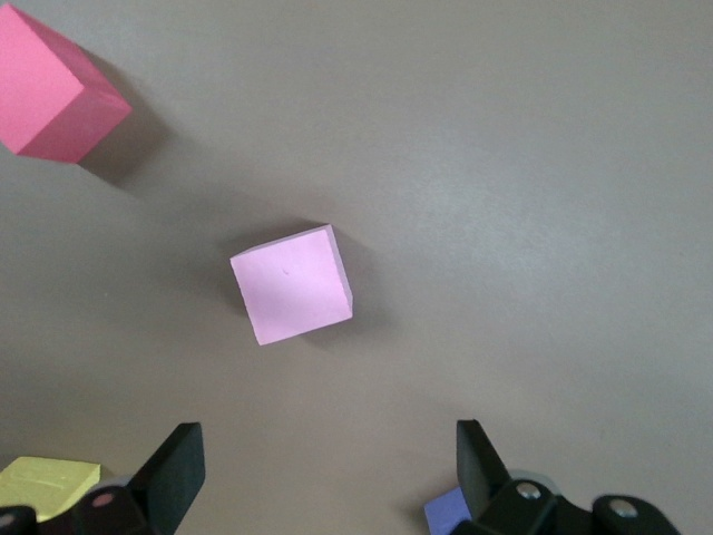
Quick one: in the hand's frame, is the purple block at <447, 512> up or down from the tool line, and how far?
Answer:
Down 15.4 centimeters.
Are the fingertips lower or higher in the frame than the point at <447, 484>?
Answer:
Higher.
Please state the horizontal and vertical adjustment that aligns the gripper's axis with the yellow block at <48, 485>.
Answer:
Left 21.9 centimeters, then down 11.8 centimeters.
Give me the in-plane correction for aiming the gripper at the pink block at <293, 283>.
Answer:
Left 2.9 centimeters, then up 3.8 centimeters.
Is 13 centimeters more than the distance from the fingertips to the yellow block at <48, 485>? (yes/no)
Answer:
No.
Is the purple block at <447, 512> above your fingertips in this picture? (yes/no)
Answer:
No.
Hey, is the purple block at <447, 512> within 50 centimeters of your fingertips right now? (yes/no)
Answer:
Yes.
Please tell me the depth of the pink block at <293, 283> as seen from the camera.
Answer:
27.1 centimeters.
